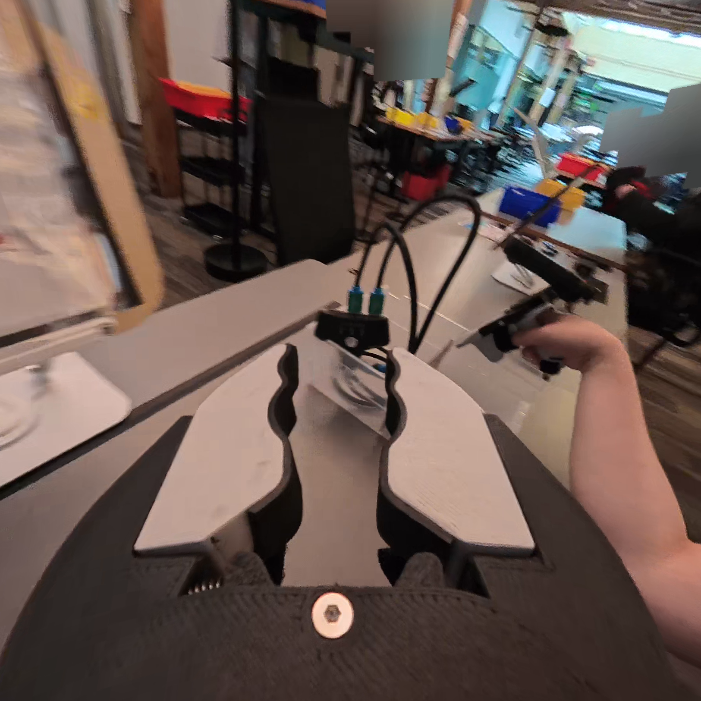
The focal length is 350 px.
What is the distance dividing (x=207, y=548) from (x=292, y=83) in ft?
10.726

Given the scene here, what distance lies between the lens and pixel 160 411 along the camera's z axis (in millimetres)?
419

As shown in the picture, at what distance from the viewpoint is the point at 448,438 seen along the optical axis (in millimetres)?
84

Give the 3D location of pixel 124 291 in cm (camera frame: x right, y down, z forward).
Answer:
(-21.6, -5.4, 33.3)

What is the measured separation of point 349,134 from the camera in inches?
44.87

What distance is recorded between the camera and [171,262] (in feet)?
6.790

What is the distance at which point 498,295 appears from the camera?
1.048 meters

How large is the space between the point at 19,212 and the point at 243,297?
0.400 m

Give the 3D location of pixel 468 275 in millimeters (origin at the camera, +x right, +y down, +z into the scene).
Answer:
(368, -225, 1113)

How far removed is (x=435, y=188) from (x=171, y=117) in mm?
3432

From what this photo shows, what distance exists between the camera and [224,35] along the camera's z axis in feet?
9.005

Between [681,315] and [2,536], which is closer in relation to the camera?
[2,536]

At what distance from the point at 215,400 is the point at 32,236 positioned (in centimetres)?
29.1

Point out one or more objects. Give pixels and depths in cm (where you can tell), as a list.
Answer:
- black HDMI switch (353,331): 44.4 cm
- black chair (306,184): 98.2 cm
- clear plastic bin (346,401)

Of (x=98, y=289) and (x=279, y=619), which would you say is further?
(x=98, y=289)

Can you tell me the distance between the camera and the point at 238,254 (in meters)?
2.075

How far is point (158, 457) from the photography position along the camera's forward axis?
7.8 cm

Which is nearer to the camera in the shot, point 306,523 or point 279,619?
point 279,619
